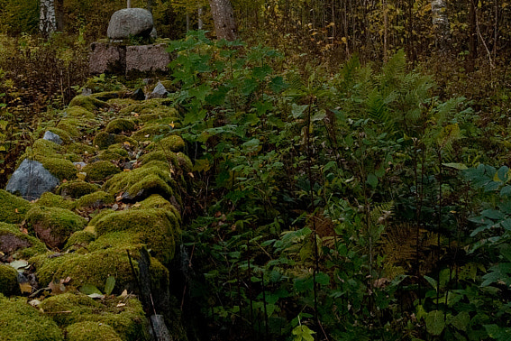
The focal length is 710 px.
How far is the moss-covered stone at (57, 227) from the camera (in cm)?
420.7
